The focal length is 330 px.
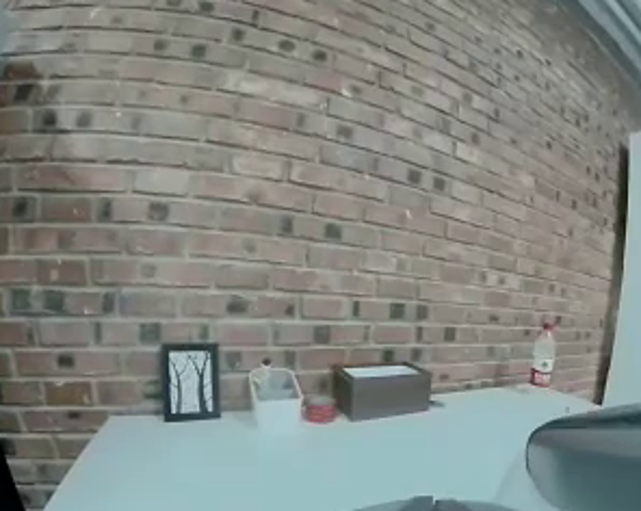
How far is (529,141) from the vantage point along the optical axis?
955mm

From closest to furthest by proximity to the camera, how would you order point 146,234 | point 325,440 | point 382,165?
1. point 325,440
2. point 146,234
3. point 382,165

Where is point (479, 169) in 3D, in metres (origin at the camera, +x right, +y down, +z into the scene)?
(0.441, -0.268, 0.887)

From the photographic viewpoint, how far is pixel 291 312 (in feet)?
2.37

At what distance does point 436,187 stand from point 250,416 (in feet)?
2.33

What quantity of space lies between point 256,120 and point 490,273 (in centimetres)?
72.7

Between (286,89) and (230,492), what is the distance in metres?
0.77

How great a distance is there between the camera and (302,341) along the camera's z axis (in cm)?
72.3

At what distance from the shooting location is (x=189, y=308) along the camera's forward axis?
2.201 feet

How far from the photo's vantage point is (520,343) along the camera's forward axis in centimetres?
89.8

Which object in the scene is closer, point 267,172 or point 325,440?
point 325,440

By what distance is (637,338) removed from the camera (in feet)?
2.89

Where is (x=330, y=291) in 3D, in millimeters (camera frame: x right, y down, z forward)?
(20, 79, 747)

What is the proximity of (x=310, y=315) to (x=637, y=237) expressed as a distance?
1371 millimetres

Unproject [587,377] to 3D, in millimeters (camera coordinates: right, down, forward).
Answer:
(1125, 486, 1010)

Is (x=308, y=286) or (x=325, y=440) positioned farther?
(x=308, y=286)

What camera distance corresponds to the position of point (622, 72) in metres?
1.24

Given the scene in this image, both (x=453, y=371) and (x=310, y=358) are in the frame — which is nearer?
(x=310, y=358)

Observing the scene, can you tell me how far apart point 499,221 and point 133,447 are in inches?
40.69

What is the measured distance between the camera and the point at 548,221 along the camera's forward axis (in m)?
0.96

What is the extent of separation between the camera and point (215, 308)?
0.68 meters

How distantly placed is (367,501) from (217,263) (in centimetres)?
52.2

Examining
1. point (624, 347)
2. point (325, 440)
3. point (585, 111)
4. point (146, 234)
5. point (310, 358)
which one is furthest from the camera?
point (585, 111)
